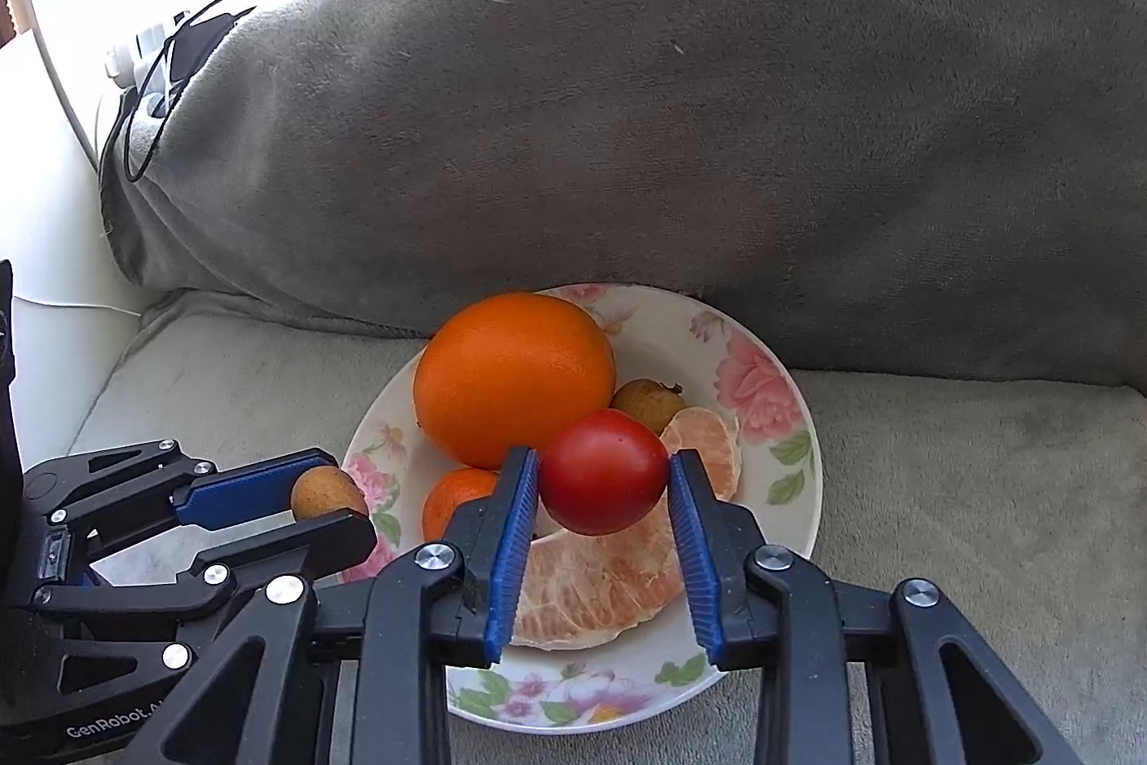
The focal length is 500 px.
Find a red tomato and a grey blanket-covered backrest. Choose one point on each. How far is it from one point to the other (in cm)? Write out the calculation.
Red tomato: at (605, 469), depth: about 11.2 cm
Grey blanket-covered backrest: at (909, 123), depth: about 11.5 cm
Difference across the image: about 12.7 cm
Depth difference = 11.5 - 11.2 = 0.3 cm
Distance = sqrt(difference across the image^2 + depth difference^2) = sqrt(12.7^2 + 0.3^2) = 12.7 cm
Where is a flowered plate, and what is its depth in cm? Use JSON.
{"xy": [664, 337], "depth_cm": 20.6}
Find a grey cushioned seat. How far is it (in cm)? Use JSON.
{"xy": [990, 454], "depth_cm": 15.3}
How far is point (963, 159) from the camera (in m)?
0.114
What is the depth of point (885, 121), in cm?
11.8
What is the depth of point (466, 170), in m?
0.177
